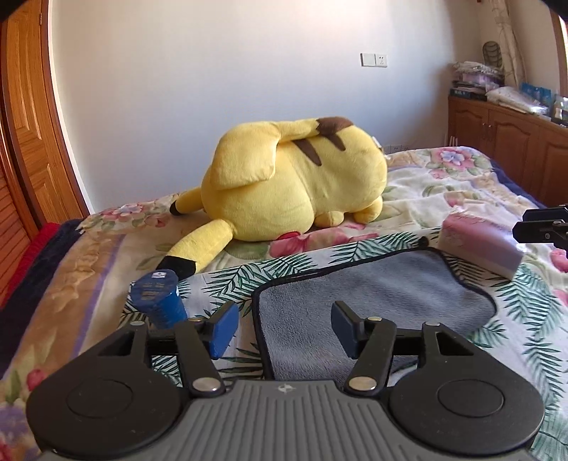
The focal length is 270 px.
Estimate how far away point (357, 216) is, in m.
0.535
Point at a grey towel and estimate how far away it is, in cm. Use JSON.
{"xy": [409, 288], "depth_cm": 31.3}
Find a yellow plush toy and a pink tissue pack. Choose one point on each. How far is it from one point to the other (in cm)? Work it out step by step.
Yellow plush toy: pixel (275, 179), depth: about 44.7 cm
Pink tissue pack: pixel (478, 240), depth: about 32.4 cm
Offset in the image plane: about 32.8 cm
Depth offset = 44.7 - 32.4 = 12.3 cm
Straight-line distance = sqrt(offset in the image plane^2 + depth offset^2) = sqrt(32.8^2 + 12.3^2) = 35.0 cm
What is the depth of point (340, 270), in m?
0.365
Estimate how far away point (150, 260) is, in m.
0.470
